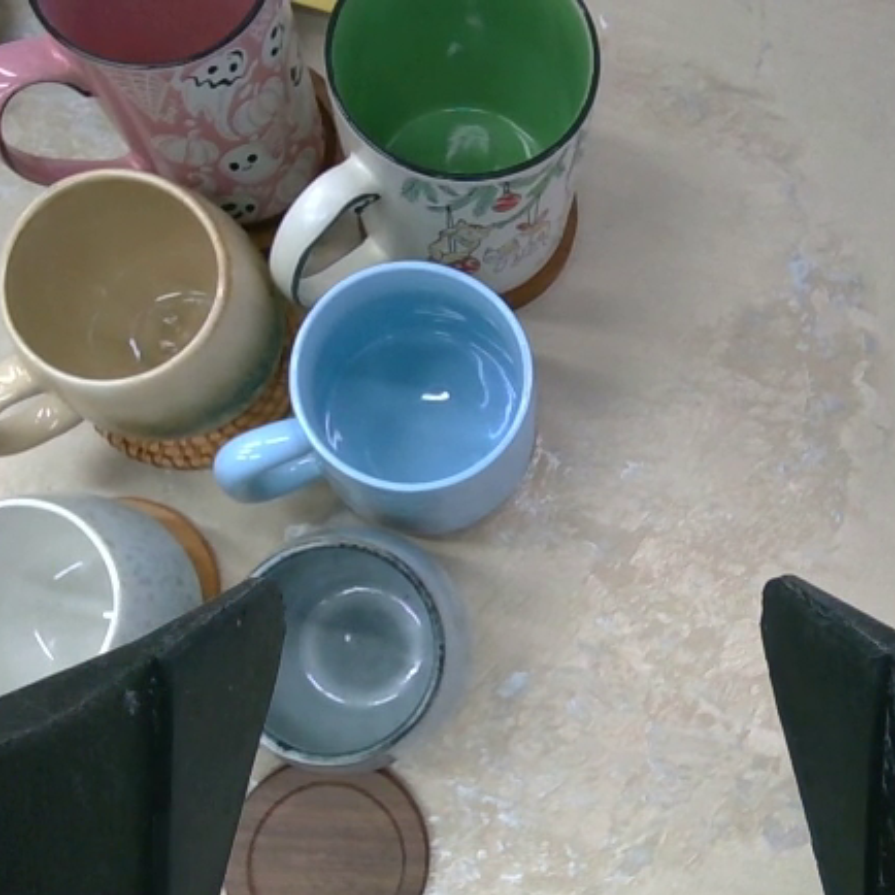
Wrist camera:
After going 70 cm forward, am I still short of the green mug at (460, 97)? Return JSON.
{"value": false}
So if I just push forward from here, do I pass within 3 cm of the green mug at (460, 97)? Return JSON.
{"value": false}
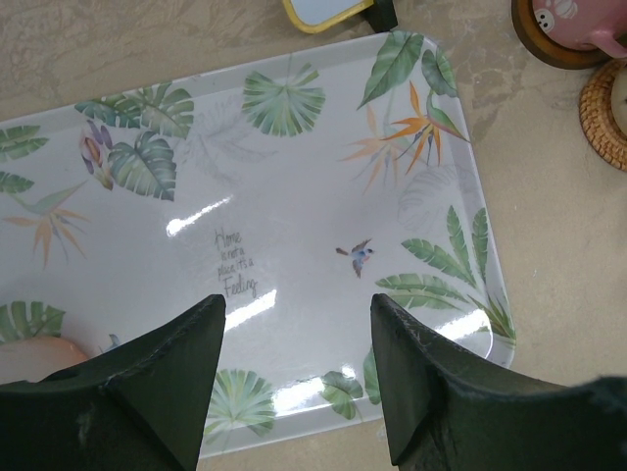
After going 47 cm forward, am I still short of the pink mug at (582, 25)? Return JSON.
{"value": false}
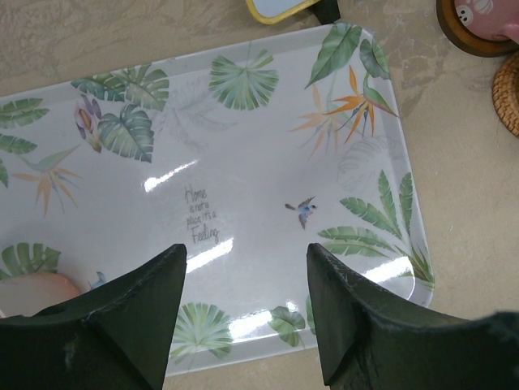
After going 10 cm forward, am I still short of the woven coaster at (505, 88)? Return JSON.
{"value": true}
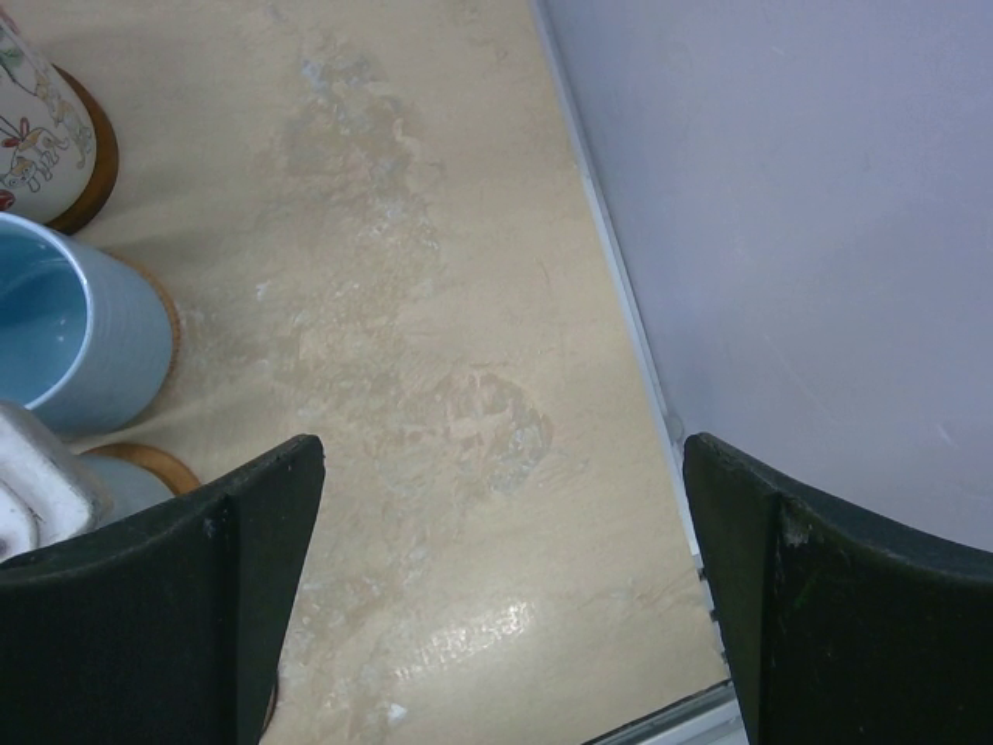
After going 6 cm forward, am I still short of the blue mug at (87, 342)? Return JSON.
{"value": true}
